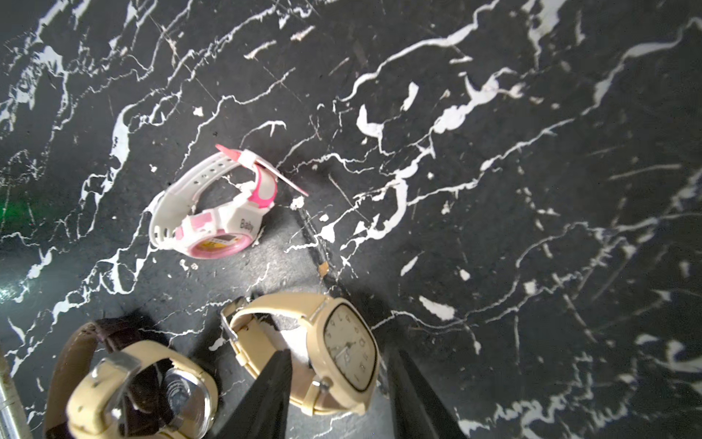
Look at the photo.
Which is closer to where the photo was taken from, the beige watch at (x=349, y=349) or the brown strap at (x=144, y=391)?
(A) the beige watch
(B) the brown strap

(A)

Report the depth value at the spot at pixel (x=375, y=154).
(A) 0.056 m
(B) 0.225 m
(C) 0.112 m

(C)

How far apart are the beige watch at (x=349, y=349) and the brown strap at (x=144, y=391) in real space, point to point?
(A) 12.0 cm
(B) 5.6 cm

(A)

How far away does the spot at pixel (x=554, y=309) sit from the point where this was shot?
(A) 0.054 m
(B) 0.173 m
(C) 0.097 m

(C)

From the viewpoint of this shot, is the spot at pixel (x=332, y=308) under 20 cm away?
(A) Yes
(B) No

(A)

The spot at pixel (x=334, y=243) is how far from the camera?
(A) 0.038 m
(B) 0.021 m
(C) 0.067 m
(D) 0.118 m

(D)

